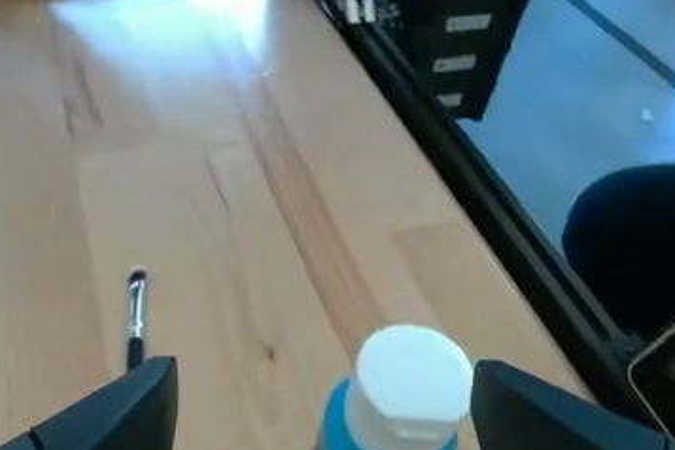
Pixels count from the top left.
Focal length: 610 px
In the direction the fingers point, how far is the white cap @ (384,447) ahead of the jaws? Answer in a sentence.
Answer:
The remaining forward travel before the fingers are even with the white cap @ (384,447) is 0.020 m.
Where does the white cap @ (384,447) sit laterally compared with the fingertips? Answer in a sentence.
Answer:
Taken left-right from the claw, the white cap @ (384,447) is located 0.016 m to the right.
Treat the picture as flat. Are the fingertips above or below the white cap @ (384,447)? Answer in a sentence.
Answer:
The fingertips appear above the white cap @ (384,447) in the picture.
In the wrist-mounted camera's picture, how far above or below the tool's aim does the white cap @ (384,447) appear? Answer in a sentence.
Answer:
In the wrist view, the vertical jog that puts the tool tip in line with the white cap @ (384,447) is 0.027 m down.
